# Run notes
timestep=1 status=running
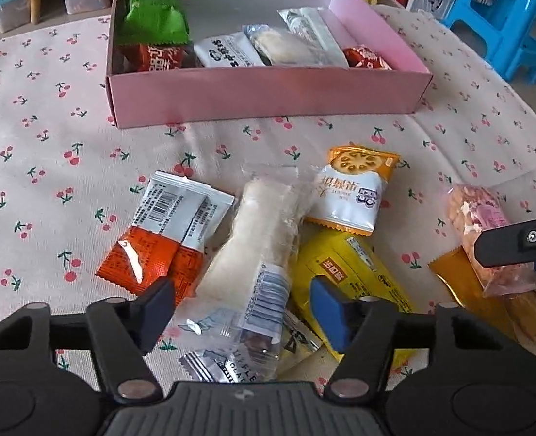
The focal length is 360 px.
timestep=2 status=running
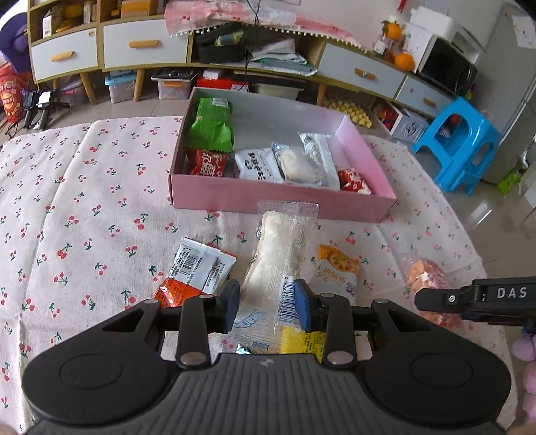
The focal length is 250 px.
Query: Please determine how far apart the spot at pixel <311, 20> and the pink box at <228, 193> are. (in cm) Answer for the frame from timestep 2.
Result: About 102.5 cm, straight-line.
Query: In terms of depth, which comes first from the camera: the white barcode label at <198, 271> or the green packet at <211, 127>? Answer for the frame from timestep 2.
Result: The white barcode label, by the look of it.
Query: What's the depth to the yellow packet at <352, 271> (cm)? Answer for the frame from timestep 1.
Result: That's 17.8 cm.
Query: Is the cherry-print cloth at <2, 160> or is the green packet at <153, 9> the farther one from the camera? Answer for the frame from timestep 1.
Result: The green packet is further away.
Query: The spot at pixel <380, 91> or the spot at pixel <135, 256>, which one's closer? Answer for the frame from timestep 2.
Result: The spot at pixel <135, 256> is nearer the lens.
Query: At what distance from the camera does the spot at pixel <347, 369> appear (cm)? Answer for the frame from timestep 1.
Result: That's 6.8 cm.
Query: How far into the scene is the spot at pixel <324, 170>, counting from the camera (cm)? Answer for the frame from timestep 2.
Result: Around 28.0 cm.
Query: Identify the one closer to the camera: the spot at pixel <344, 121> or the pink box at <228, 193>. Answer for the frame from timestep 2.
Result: It looks like the pink box at <228, 193> is nearer.
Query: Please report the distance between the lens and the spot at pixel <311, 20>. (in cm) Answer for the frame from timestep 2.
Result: Estimated at 76.7 cm.
